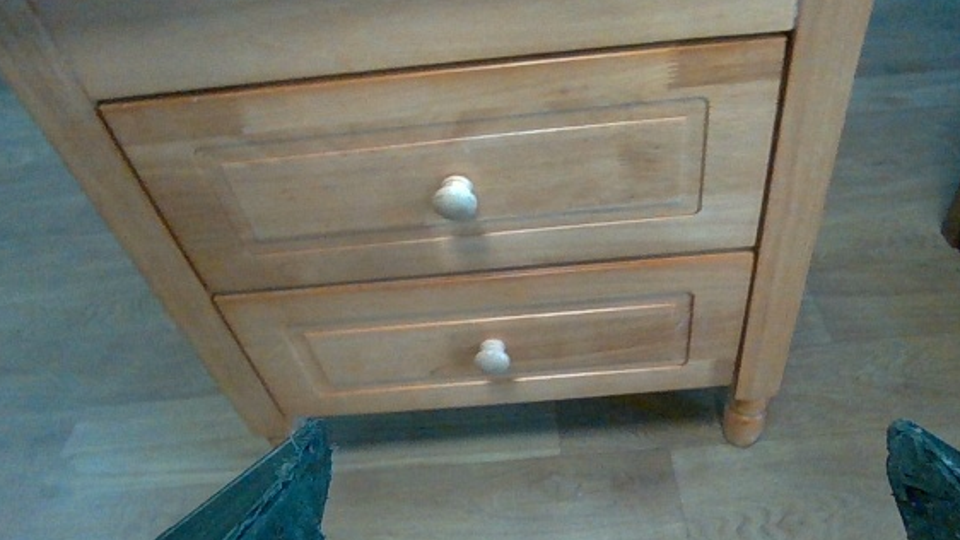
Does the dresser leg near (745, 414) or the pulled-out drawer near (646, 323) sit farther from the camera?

dresser leg

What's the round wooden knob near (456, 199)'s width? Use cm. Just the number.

2.5

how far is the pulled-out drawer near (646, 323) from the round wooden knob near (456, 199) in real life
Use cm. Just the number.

17.9

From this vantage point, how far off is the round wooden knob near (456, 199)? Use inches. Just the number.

15.3

